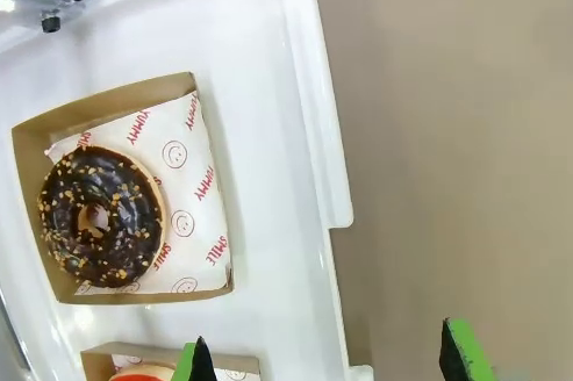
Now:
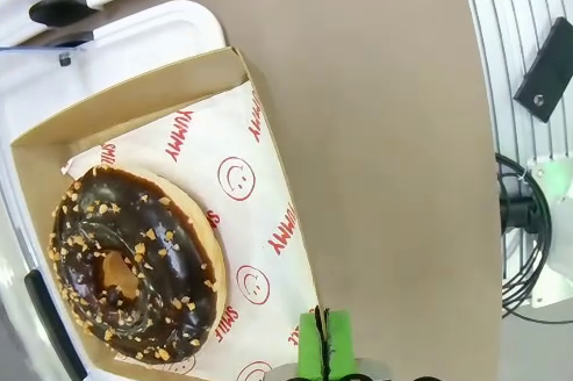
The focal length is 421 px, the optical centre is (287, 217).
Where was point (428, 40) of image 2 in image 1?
out of view
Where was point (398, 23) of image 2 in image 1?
[564, 11]
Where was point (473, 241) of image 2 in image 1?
out of view
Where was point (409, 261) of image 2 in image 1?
[542, 352]
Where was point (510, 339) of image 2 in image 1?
out of view
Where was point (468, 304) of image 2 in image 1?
out of view
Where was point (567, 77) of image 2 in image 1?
out of view
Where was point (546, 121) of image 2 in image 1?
out of view
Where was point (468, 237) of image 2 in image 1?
out of view
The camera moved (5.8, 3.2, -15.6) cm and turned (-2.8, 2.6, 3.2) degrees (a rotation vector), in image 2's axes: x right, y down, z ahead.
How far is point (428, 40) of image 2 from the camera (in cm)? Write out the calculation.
Match in image 1: out of view, so can't triangulate
Depth ~ 37.0 cm
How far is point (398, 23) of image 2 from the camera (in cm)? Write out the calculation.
Match in image 1: (564, 11)
Lens distortion: too large to triangulate
Depth ~ 36.7 cm
